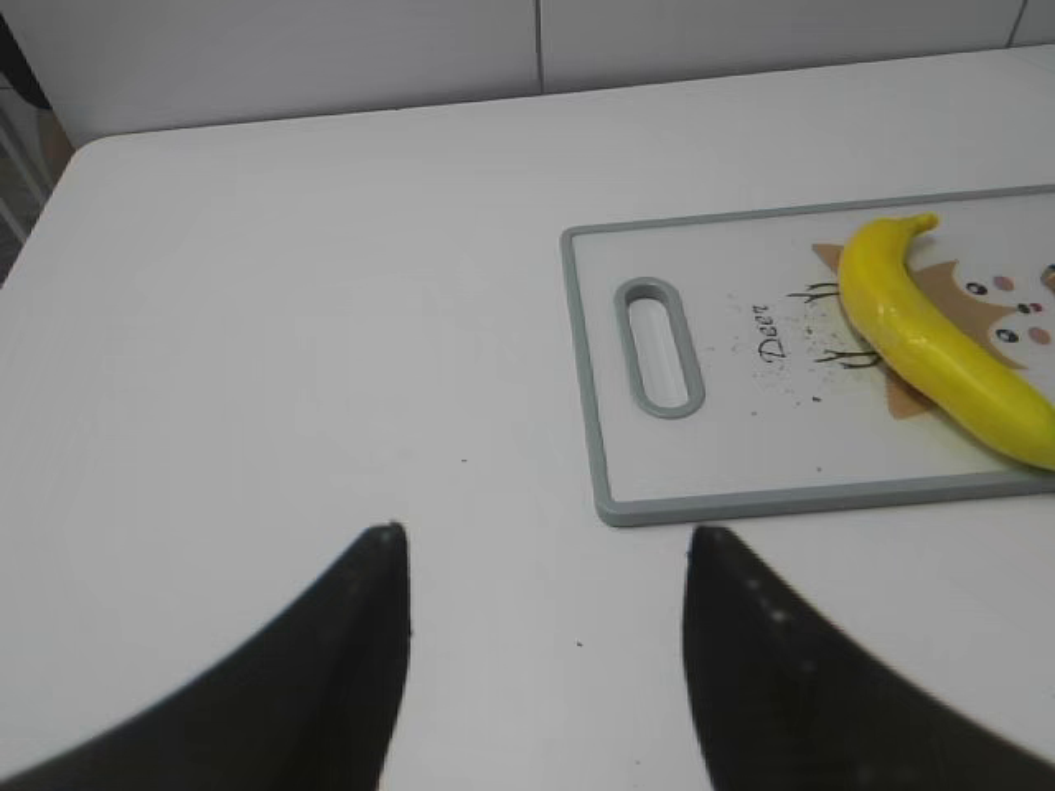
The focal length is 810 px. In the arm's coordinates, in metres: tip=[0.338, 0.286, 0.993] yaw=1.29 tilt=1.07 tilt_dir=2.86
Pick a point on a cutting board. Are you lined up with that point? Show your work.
Cutting board: at (825, 496)
Where the gripper would land if lowered straight down: below the picture
Gap right in the picture ~ 0.138 m
Gap up in the picture ~ 0.158 m
Picture right, in the arm's axes = (cos(yaw), sin(yaw)) = (cos(1.29), sin(1.29)) = (0.277, 0.961)
Picture up, in the arm's axes = (-sin(yaw), cos(yaw)) = (-0.961, 0.277)
Move = gap right * picture right + gap up * picture up = 0.138 * (0.277, 0.961) + 0.158 * (-0.961, 0.277) = (-0.114, 0.176) m
New position = tip + move = (0.338, 0.286) + (-0.114, 0.176) = (0.224, 0.462) m
Distance to move = sqrt((-0.114)**2 + 0.176**2) = 0.210 m
Lined up (within 0.02 m)? 0.210 >= 0.02, so no
